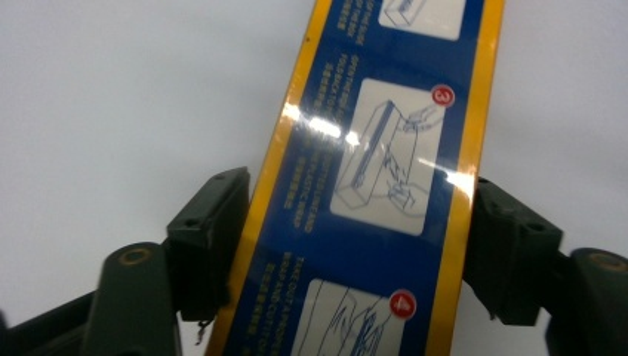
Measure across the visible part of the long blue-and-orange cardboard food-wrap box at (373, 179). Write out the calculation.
Actual size ≈ 5.2 cm
Edges: (265, 163), (472, 195)
Size in the image = √((472 - 265)² + (195 - 163)²) = 209 px
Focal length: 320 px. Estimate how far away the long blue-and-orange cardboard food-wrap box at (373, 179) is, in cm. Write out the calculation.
Depth = focal length · actual size / size in the image = 320 · 5.2 / 209 = 8.0 cm
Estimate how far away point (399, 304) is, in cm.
7.3
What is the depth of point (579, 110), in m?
0.141
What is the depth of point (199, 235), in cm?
6.7
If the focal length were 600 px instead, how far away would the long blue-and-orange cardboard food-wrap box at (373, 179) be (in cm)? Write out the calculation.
Depth = focal length · actual size / size in the image = 600 · 5.2 / 209 = 14.9 cm
